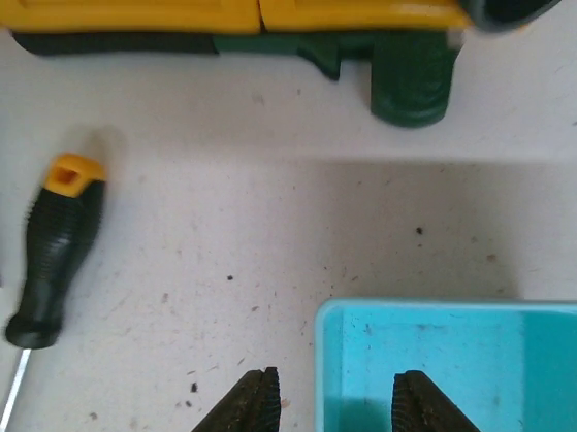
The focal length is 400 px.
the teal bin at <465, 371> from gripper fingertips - 125 mm
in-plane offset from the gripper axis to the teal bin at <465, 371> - right 62 mm, down 69 mm
